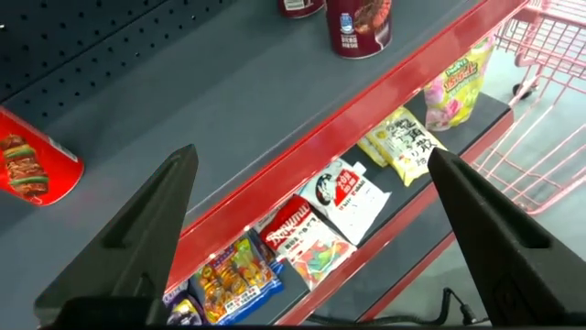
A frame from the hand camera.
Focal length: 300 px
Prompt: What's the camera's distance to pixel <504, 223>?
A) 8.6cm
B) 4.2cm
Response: A)

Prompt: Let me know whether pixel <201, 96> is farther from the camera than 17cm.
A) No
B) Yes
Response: B)

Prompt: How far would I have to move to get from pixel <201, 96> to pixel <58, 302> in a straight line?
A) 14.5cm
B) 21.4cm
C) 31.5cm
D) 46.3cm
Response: C)

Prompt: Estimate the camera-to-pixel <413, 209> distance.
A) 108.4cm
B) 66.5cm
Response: B)

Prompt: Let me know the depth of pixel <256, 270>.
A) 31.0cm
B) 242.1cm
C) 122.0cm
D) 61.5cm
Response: D)

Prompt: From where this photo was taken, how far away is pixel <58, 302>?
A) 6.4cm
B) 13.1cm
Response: A)

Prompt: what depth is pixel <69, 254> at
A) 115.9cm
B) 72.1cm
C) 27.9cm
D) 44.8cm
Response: C)

